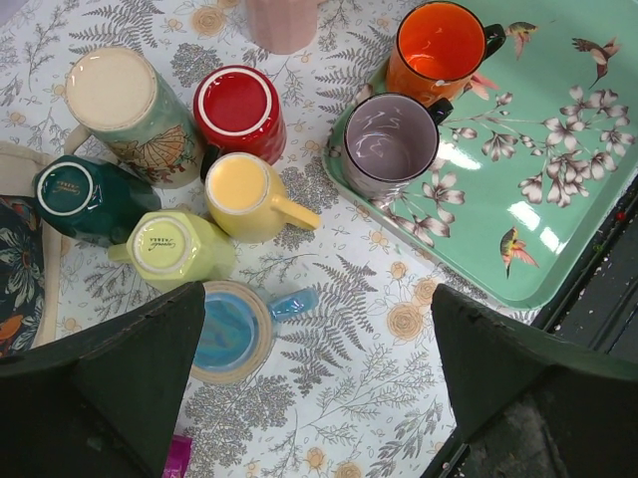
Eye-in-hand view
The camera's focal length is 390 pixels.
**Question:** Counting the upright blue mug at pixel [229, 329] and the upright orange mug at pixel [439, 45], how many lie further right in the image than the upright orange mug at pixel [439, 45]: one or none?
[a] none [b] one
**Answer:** [a] none

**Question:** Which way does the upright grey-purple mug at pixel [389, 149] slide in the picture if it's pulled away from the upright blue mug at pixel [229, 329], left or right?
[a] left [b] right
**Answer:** [b] right

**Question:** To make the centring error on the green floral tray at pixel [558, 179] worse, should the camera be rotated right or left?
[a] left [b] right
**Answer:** [a] left

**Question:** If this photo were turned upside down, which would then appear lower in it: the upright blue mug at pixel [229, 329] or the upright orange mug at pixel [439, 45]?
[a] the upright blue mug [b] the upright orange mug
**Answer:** [b] the upright orange mug

